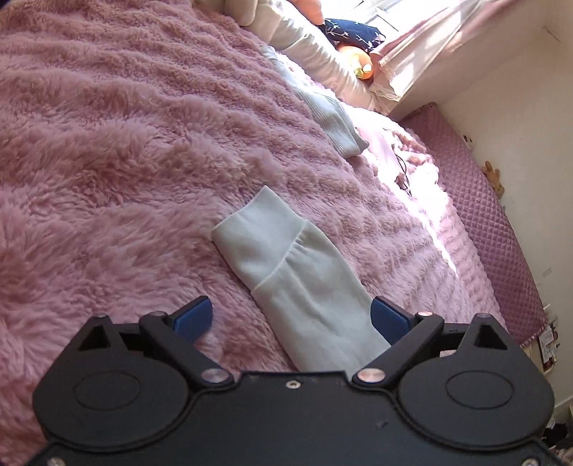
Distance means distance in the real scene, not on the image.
1. Pixel (x=205, y=318) and pixel (x=436, y=98): distance?
2055 millimetres
2. Check if pixel (x=398, y=14) is closer to camera than pixel (x=205, y=318). (yes/no)
no
3. I'd like to know which is nearer the camera: pixel (x=302, y=452) or pixel (x=297, y=14).
pixel (x=302, y=452)
4. Checking: how far is pixel (x=237, y=253) from my camera right now?
171 millimetres
5. How far off is pixel (x=383, y=85) from whoever took this picture?
1113 millimetres
6. Pixel (x=383, y=85) and pixel (x=302, y=452): distance?
1385 millimetres
7. Report the depth value at pixel (x=436, y=98).
1562 millimetres
